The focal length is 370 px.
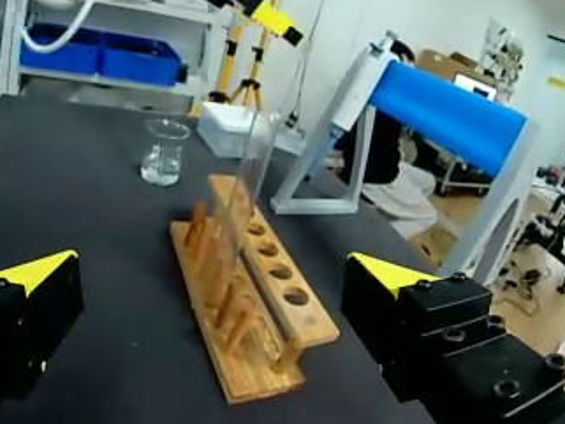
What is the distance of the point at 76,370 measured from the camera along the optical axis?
9.65 inches

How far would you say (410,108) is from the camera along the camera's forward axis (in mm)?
415

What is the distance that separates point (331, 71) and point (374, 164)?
136.0cm

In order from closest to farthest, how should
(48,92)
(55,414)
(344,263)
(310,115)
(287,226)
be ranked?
(55,414)
(344,263)
(287,226)
(48,92)
(310,115)

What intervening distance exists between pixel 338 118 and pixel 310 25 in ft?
7.972

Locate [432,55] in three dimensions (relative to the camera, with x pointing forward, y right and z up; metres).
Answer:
(2.994, 1.425, 1.328)

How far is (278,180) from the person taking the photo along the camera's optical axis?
0.676 meters

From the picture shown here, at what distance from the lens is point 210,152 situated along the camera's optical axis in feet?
2.263

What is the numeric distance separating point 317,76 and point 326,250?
2548 mm

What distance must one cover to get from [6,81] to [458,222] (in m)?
3.289

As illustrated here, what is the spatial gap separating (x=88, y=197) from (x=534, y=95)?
6289 millimetres

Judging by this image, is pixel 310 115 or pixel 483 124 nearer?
pixel 483 124

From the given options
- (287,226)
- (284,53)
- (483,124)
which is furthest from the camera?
(284,53)

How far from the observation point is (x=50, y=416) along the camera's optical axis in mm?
202

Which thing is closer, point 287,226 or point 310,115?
point 287,226

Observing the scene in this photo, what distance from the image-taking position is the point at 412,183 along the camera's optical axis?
1.936m

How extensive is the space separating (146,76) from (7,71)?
2.477 ft

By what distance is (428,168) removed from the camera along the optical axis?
10.980 feet

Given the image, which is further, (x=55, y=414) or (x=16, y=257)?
(x=16, y=257)

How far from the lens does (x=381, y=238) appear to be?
59.4 centimetres

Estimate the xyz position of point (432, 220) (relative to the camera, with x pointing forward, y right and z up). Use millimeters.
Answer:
(1841, 782, -77)

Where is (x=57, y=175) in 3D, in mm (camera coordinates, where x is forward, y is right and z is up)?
(450, -312, 40)

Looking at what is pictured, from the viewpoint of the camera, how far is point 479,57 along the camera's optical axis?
11.958ft
